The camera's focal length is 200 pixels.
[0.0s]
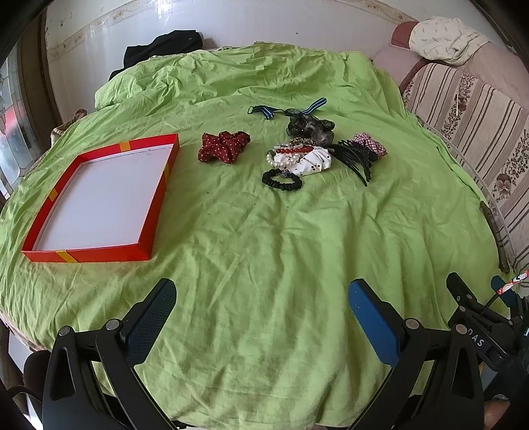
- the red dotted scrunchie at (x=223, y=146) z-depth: 29.7 cm
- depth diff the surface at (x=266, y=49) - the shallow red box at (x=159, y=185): 23.9 cm
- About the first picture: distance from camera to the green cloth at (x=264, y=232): 22.8 cm
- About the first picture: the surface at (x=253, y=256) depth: 20.5 cm
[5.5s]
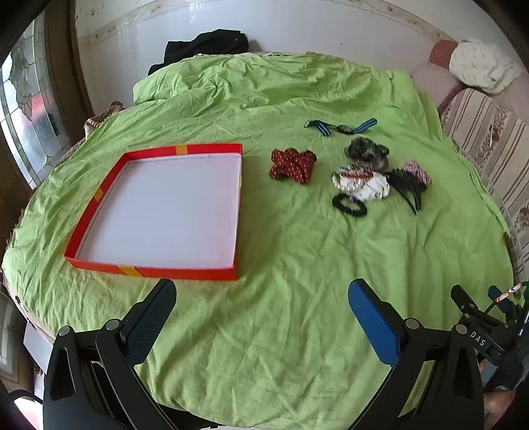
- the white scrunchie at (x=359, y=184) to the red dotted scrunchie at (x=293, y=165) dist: 12.3 cm
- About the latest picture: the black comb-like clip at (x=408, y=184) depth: 30.1 cm
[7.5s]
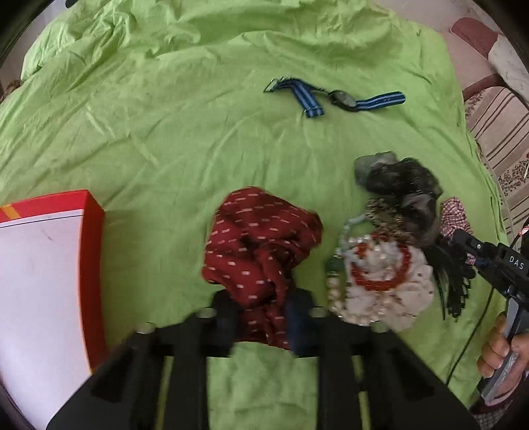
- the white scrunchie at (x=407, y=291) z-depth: 12.4 cm
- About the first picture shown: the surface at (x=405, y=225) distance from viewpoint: 23.8 cm
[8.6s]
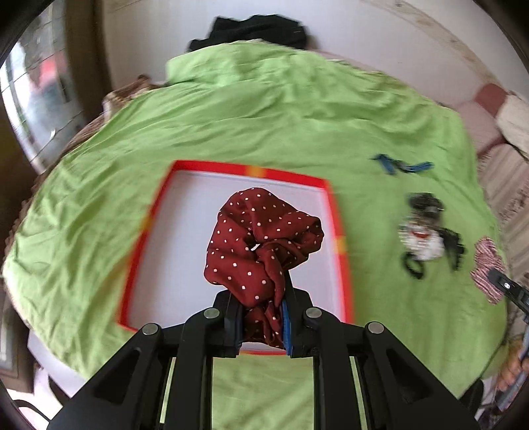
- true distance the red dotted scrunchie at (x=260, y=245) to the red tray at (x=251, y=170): 24.6 cm
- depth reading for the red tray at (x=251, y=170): 32.8 cm
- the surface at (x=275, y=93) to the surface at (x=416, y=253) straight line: 50.6 cm
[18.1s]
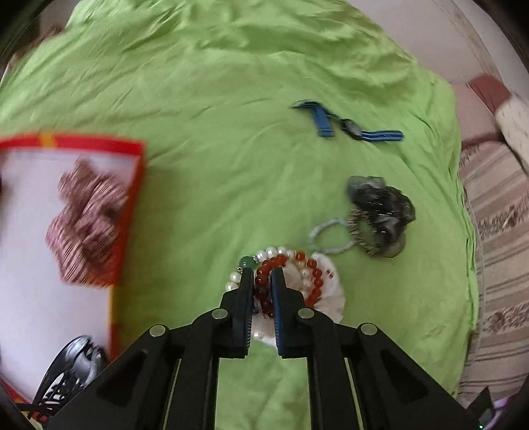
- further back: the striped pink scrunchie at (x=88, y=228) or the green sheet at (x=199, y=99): The green sheet
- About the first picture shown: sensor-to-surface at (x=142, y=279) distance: 17.2 cm
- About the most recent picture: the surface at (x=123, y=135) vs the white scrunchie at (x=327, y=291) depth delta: 2.3 cm
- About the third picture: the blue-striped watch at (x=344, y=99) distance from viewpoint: 23.3 cm
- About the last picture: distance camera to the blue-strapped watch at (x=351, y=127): 29.4 cm
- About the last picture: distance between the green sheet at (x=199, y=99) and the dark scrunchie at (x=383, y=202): 23.7 cm
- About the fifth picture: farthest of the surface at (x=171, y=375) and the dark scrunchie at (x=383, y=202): The dark scrunchie at (x=383, y=202)
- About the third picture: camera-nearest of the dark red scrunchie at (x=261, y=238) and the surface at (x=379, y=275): The dark red scrunchie at (x=261, y=238)
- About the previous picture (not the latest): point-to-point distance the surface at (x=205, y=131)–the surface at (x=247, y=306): 41.8 cm
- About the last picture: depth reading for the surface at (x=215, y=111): 20.0 cm
